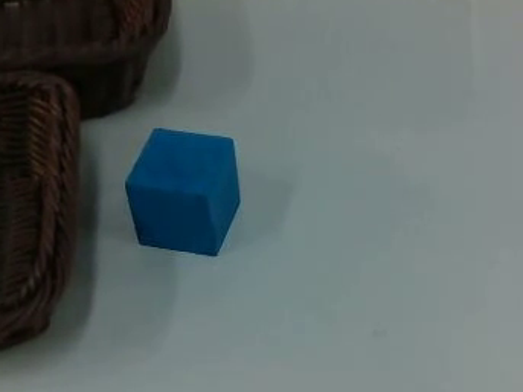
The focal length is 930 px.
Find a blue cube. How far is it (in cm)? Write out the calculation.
Pixel: (183, 191)
Opposite edges: (175, 251), (190, 133)
Apparent size = √((190 - 175)² + (251 - 133)²) = 119 px
Actual size ≈ 6.8 cm
Distance from the camera = focal length · actual size / apparent size = 930 · 6.8 / 119 = 53.1 cm
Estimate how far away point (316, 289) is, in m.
0.516
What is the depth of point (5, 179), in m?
0.572
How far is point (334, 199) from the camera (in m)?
0.562
